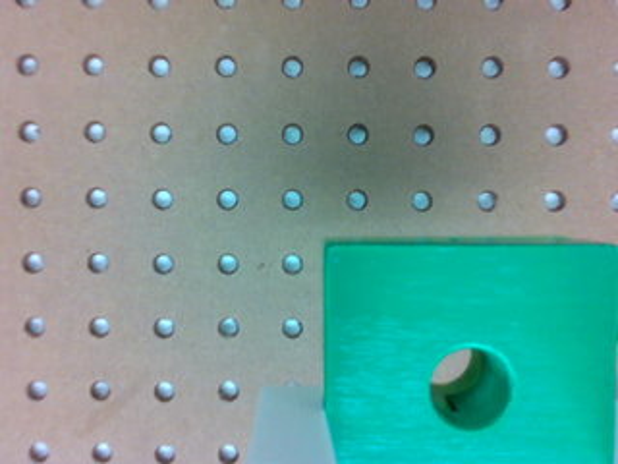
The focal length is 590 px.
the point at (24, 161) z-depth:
22 centimetres.
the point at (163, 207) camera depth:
23 centimetres.
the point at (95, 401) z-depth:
23 centimetres.
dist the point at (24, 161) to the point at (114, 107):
4 centimetres.
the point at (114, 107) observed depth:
22 centimetres.
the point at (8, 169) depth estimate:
22 centimetres.
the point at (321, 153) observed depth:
22 centimetres.
